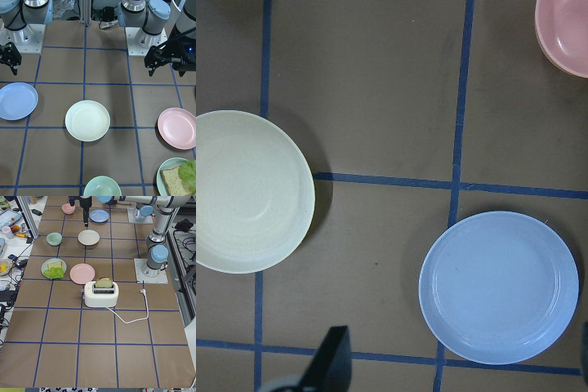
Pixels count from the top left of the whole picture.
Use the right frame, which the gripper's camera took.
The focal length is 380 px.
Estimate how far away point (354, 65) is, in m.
0.466
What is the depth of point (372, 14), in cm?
45.9
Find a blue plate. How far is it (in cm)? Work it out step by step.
Position in the image: (499, 287)
Edges: (422, 269), (576, 307)
Span in the image = √((576 - 422)² + (307 - 269)²) = 159 px
Physical span ≈ 20.2 cm
Depth = focal length × physical span / span in the image = 380 × 20.2 / 159 = 48.3 cm
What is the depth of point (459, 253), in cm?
48.8
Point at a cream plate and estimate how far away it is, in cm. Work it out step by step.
Position in the image: (240, 190)
Edges: (243, 112), (243, 273)
Span in the image = 273 - 112 = 161 px
Physical span ≈ 19.8 cm
Depth = focal length × physical span / span in the image = 380 × 19.8 / 161 = 46.7 cm
